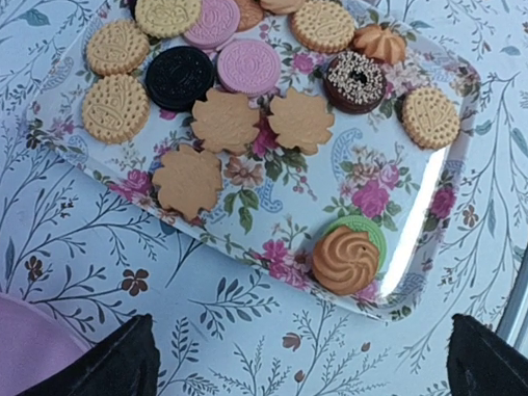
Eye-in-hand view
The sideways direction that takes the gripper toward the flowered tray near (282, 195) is left.
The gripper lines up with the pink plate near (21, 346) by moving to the left.
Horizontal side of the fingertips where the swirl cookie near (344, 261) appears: right
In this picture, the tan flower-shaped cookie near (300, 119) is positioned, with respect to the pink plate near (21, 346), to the right.
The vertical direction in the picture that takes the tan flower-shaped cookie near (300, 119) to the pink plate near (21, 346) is down.
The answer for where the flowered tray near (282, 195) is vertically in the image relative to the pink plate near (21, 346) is up.
